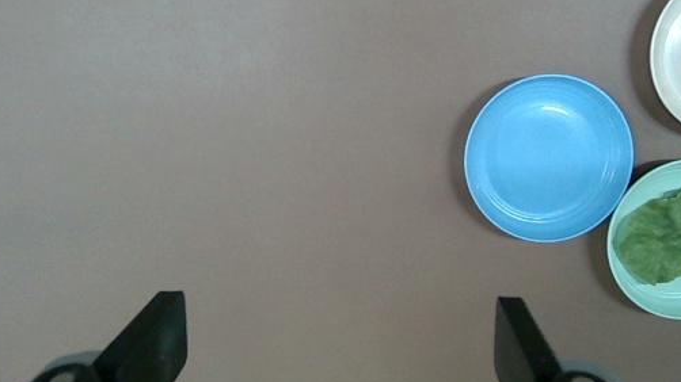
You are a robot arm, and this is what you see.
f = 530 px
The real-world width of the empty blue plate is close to 196 mm.
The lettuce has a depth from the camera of 632 mm.
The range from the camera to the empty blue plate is 626 mm.
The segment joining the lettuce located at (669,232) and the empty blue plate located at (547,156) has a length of 177 mm.
